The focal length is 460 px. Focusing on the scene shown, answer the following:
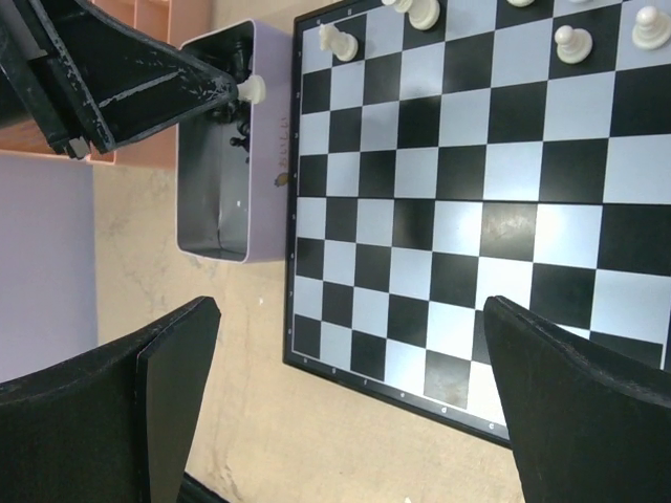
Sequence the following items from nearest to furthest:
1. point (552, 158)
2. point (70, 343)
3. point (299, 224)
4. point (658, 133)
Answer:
point (658, 133) < point (552, 158) < point (299, 224) < point (70, 343)

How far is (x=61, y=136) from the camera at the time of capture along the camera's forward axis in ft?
0.728

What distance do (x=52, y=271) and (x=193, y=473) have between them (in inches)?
14.85

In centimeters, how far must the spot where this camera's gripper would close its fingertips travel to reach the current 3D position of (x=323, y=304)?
20.5

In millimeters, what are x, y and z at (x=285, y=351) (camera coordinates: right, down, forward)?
(-42, 85, 387)

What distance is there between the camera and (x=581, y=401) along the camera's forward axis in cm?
8.4

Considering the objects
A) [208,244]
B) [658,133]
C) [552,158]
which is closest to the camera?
[658,133]

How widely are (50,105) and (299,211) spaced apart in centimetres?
18.6

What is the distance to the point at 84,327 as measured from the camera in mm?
727

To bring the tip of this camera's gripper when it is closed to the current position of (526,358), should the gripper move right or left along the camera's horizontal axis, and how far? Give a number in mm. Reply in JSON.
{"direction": "right", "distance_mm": 43}

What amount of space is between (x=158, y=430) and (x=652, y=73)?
243 mm

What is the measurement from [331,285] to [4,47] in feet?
0.757

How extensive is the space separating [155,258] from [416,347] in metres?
0.394

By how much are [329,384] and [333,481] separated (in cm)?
8.3

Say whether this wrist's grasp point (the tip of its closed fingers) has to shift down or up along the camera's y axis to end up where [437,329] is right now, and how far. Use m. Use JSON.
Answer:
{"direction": "down", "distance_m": 0.032}

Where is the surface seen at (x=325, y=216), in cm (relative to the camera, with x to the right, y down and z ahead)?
(-0.7, -2.6, 34.8)

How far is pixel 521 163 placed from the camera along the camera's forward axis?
0.802 feet

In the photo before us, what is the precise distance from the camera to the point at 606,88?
21.5cm

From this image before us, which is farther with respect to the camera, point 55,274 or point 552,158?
point 55,274

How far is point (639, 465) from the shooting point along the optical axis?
0.217 ft

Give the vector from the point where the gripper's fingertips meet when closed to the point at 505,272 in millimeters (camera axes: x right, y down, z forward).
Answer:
(91, -5, 103)

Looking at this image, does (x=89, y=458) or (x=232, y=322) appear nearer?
(x=89, y=458)

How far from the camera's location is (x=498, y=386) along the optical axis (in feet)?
0.438

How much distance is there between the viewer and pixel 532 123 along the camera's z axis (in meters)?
0.240

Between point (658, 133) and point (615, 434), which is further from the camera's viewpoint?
point (658, 133)

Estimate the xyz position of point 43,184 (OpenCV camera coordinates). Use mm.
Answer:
(-423, -96, 675)

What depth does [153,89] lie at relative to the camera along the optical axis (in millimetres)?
250
